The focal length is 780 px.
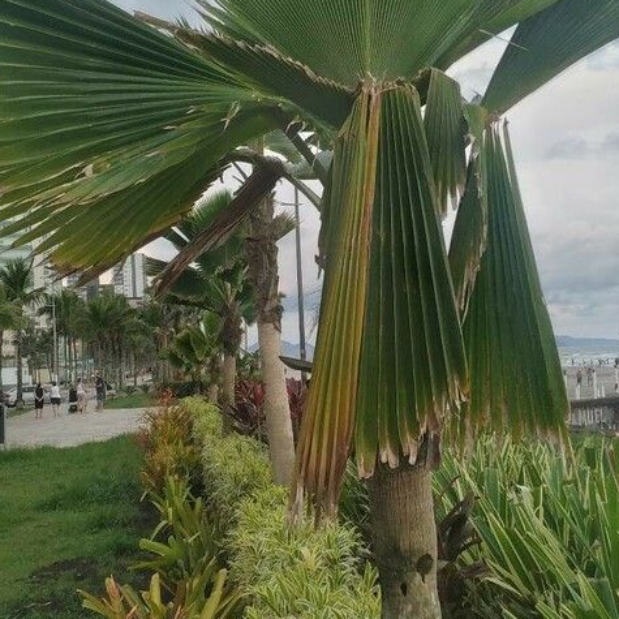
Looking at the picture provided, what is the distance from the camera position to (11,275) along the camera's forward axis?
4849 centimetres

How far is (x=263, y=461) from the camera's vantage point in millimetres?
7127

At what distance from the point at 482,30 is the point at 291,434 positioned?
497 centimetres

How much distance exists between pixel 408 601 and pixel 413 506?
28cm

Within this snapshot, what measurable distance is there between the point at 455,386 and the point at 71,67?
1145 millimetres

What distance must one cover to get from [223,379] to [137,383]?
59.6 meters

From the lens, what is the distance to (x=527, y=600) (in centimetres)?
294

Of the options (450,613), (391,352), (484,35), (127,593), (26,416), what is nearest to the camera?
(391,352)

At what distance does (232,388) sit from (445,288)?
10980 mm

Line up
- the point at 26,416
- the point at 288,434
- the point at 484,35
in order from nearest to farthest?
1. the point at 484,35
2. the point at 288,434
3. the point at 26,416

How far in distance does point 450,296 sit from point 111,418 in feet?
93.9

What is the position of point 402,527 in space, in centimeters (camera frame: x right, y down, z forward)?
(26, 60, 217)

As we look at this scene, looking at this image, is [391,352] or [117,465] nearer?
[391,352]

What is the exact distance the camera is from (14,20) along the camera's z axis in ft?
5.70

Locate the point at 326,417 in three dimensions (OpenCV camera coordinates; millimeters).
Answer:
(34, 214, 1551)

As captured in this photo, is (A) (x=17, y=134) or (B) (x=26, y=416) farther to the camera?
(B) (x=26, y=416)

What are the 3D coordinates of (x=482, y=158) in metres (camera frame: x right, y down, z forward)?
(0.40, -0.35, 1.81)

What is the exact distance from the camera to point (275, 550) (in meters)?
3.88

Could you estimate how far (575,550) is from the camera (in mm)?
3073

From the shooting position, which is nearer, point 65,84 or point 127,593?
point 65,84

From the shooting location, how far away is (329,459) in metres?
1.53

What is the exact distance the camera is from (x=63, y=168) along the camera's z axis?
6.36 ft

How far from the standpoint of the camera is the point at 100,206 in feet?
7.13
